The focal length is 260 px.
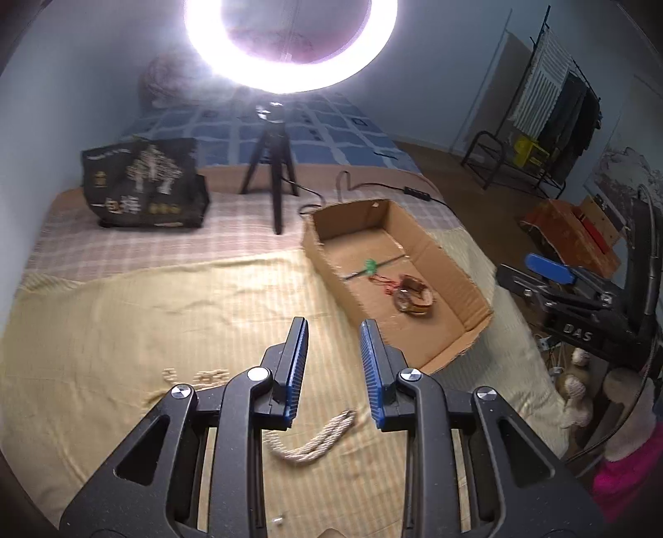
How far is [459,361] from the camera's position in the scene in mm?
313

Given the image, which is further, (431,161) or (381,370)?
(431,161)

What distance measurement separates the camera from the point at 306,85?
28.3cm

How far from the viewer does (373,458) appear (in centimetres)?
21.6

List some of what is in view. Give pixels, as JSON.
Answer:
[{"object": "pearl strand", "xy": [315, 441]}]

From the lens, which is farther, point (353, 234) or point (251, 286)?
point (353, 234)

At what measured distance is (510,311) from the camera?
0.395 meters

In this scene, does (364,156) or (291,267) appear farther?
(364,156)

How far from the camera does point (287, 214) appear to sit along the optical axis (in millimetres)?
438

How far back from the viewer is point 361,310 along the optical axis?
0.268m

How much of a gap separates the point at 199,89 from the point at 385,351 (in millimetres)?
1123

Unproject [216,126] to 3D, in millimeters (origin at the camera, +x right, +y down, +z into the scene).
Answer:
(-368, -429, 666)

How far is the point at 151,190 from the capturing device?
30.5cm

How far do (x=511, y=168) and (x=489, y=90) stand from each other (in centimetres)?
88.7

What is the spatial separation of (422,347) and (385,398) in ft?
0.894

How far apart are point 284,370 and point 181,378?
0.228 m

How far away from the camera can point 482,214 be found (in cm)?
134.8

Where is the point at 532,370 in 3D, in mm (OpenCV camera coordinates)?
(359, 195, 322)
